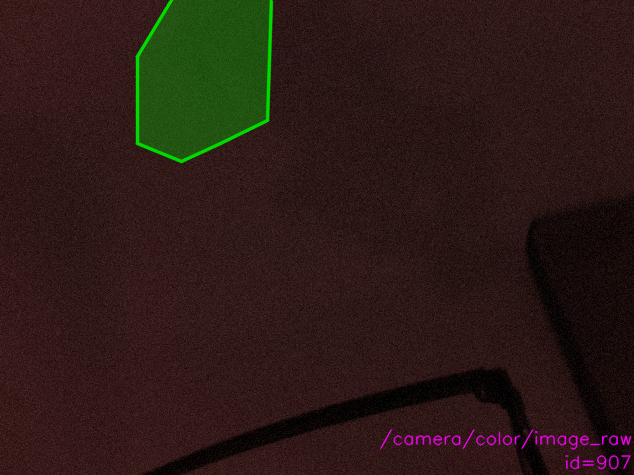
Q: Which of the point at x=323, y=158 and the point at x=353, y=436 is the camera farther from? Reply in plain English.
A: I'd go with the point at x=323, y=158.
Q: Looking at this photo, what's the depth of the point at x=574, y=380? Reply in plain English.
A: Close to 29.4 centimetres.
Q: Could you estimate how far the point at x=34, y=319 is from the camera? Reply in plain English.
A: About 31.8 centimetres.
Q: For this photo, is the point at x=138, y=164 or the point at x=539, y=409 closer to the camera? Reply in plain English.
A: That would be the point at x=539, y=409.
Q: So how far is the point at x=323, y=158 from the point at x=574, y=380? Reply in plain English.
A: Close to 12.0 centimetres.
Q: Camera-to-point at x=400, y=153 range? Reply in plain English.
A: Estimated at 33.8 centimetres.
